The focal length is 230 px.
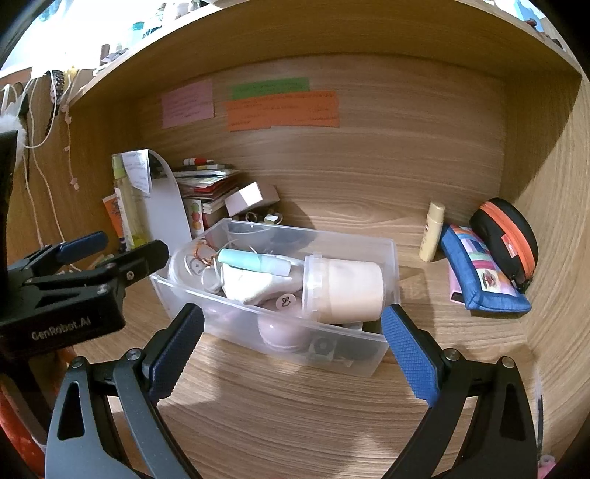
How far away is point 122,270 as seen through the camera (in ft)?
0.311

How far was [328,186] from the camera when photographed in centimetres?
39.4

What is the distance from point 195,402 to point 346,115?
43.8 cm

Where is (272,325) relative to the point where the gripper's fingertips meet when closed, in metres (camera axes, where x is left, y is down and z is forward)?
(0.017, 0.031, 0.055)

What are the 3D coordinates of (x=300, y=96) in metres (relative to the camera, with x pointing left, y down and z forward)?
(-0.016, -0.252, 0.327)

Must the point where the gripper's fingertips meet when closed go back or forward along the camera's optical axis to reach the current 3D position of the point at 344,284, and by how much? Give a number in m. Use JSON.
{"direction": "forward", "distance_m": 0.044}

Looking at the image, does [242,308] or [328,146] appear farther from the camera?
[328,146]

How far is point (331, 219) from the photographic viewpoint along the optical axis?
1.384 ft

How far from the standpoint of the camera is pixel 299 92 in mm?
324

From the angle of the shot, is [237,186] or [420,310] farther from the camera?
[237,186]

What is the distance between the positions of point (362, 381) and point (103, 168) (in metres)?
0.590

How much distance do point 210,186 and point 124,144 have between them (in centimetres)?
31.4

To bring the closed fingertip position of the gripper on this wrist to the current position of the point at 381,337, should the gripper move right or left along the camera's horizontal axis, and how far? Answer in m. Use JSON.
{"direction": "right", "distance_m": 0.067}

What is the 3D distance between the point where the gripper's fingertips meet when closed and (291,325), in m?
0.053

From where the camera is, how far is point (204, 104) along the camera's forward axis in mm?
373

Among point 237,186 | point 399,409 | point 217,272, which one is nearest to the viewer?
point 399,409

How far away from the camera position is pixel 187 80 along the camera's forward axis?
35.0cm

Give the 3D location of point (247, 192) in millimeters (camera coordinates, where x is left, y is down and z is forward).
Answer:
(72, -88, 366)

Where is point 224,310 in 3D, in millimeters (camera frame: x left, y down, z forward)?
(61, 60, 198)

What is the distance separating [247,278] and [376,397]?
0.169 m

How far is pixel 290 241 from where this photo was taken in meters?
0.330

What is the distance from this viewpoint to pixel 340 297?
0.559 ft

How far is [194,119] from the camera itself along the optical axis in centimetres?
39.3

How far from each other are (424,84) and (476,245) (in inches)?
10.49

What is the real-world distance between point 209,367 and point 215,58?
44.4cm

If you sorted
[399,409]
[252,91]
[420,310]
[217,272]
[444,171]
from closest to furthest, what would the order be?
[399,409] < [217,272] < [420,310] < [444,171] < [252,91]
